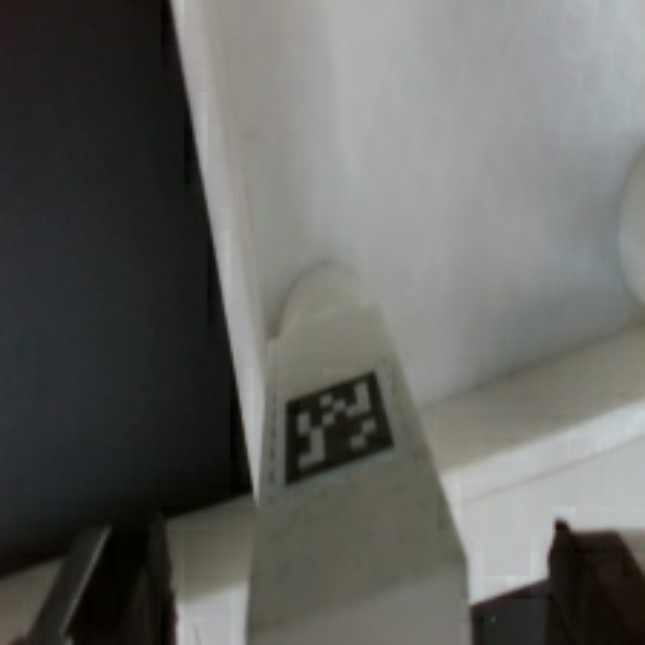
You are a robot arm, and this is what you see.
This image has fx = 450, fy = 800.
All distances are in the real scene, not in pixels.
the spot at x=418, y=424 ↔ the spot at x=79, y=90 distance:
11.4 centimetres.
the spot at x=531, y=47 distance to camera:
13.7 centimetres.
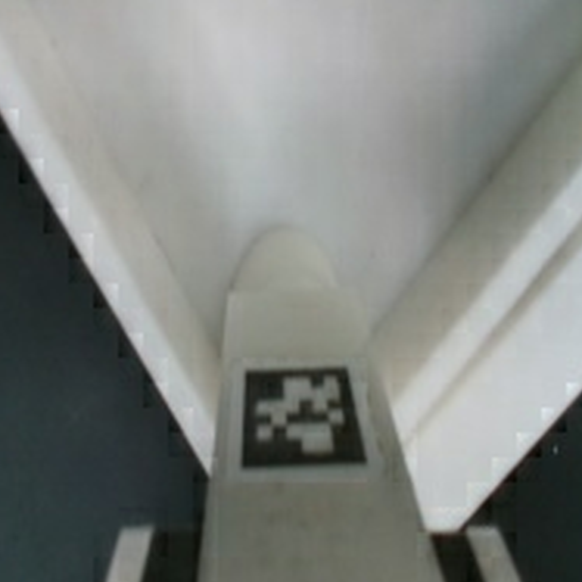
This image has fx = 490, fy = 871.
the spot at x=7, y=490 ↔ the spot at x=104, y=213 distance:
7.5 centimetres.
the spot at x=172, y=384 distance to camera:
11.7 centimetres.
